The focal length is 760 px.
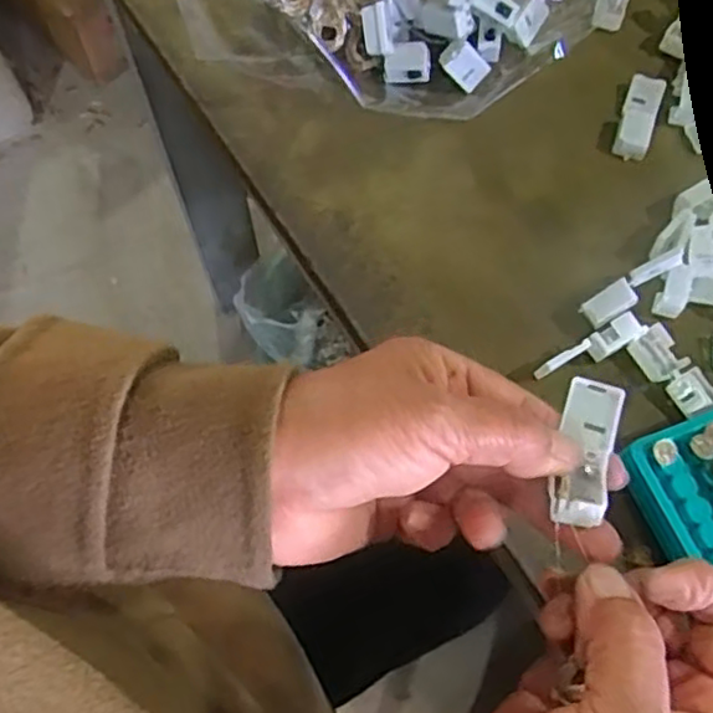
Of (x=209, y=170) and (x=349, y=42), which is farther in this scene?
(x=209, y=170)

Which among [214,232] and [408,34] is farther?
[214,232]

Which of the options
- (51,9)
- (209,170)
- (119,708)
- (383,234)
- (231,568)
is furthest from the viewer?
(51,9)

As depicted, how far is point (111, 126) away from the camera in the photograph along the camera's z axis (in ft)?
4.247

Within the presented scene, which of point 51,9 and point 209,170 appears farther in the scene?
point 51,9

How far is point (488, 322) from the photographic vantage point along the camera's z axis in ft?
1.284

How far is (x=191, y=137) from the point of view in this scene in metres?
0.838

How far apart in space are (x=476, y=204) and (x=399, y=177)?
4.5 cm

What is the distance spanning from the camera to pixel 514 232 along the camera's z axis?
414 mm

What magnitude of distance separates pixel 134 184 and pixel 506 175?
0.974 meters

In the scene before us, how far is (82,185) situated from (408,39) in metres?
0.960

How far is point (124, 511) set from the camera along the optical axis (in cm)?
23.9

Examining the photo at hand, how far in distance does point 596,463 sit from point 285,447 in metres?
0.111

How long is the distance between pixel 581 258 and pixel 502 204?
5.4 centimetres

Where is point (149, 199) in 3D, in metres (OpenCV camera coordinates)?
(-0.342, -0.260, 1.264)

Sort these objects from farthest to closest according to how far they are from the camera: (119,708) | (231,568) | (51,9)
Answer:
(51,9)
(231,568)
(119,708)

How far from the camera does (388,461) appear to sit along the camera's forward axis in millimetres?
237

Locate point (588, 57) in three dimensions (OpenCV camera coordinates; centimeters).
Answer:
(13.9, -17.9, 45.8)

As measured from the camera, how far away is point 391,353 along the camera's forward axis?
0.268 m

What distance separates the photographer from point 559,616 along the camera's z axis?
25.8 centimetres

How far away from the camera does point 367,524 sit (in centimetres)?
27.7

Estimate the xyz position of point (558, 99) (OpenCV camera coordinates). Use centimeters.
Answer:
(11.9, -15.2, 45.1)

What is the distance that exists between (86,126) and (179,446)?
3.954 feet
